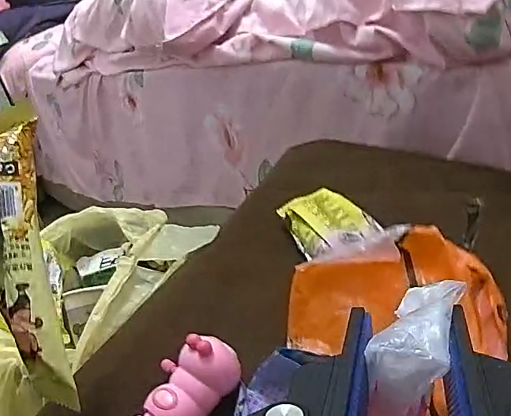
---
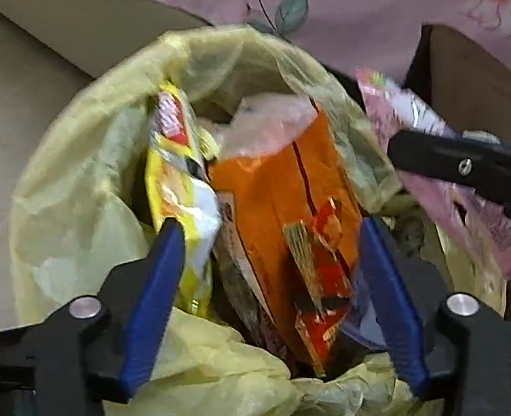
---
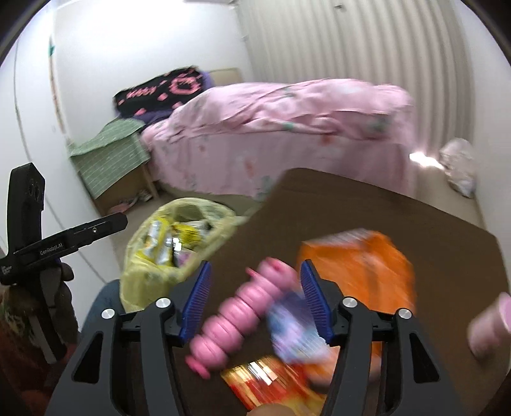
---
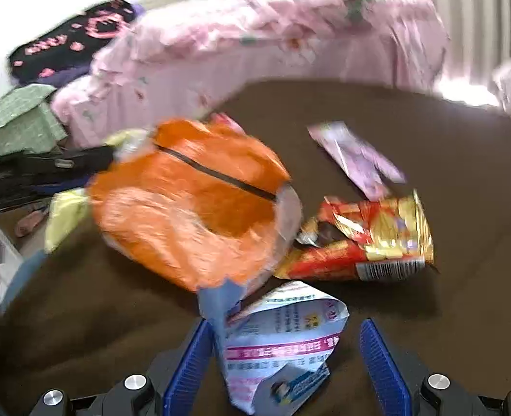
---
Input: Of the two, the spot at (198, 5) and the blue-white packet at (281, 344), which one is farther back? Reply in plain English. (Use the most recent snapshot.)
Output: Ranking the spot at (198, 5) and the blue-white packet at (281, 344) by depth, the farther comes out as the spot at (198, 5).
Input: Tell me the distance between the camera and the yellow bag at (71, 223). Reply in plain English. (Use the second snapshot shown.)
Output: The distance between the lens and the yellow bag at (71, 223) is 6.1 inches.
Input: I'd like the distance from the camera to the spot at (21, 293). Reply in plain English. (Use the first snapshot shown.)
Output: Along the camera's viewing axis, the spot at (21, 293) is 8.4 inches out.
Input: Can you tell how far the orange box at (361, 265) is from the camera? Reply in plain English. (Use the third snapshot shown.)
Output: The distance between the lens and the orange box at (361, 265) is 7.2 inches.
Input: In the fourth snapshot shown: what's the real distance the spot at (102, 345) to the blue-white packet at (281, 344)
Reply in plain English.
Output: The distance separating the spot at (102, 345) and the blue-white packet at (281, 344) is roughly 4.6 inches.
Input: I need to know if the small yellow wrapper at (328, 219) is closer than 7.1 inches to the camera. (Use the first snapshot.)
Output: no
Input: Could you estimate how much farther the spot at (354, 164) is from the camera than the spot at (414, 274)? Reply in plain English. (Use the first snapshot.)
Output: With the spot at (414, 274) set to zero depth, the spot at (354, 164) sits at 8.1 inches.
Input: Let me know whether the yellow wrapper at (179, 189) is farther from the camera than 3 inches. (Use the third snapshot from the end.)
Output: yes
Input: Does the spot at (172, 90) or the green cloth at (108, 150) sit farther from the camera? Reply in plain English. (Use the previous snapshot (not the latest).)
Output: Seen from the camera, of the spot at (172, 90) and the green cloth at (108, 150) the further one is the spot at (172, 90).
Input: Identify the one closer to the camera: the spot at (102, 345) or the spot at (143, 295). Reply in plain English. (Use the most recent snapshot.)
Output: Of the spot at (102, 345) and the spot at (143, 295), the one in front from the camera's view is the spot at (102, 345).
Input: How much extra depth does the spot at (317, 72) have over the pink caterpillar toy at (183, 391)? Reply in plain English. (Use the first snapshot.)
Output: From the viewpoint, the spot at (317, 72) is farther than the pink caterpillar toy at (183, 391) by approximately 12.8 inches.
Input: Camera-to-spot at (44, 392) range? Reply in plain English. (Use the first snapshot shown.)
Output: The spot at (44, 392) is at a depth of 8.6 inches.
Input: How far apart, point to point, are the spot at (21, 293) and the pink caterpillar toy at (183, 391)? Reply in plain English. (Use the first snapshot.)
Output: Between the spot at (21, 293) and the pink caterpillar toy at (183, 391), the distance is 4.0 inches.
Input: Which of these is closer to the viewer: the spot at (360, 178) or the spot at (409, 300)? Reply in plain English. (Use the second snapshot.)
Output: Looking at the spot at (360, 178) and the spot at (409, 300), what sits nearer the lens is the spot at (409, 300).
